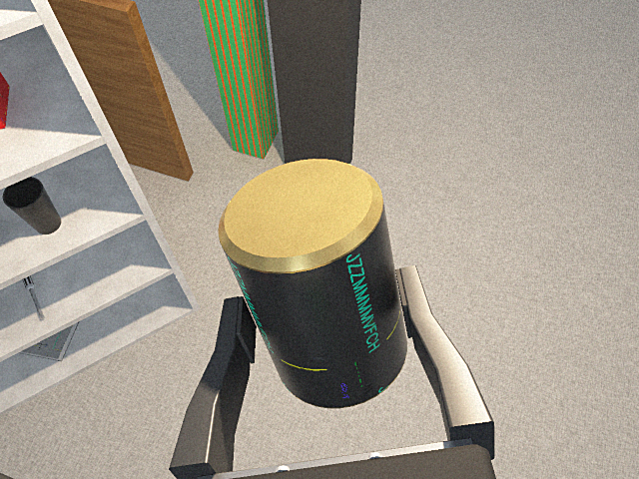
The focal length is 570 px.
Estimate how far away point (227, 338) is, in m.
0.256
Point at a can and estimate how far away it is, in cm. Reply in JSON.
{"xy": [319, 278], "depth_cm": 22.6}
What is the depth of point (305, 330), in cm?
24.8
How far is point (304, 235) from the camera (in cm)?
23.1
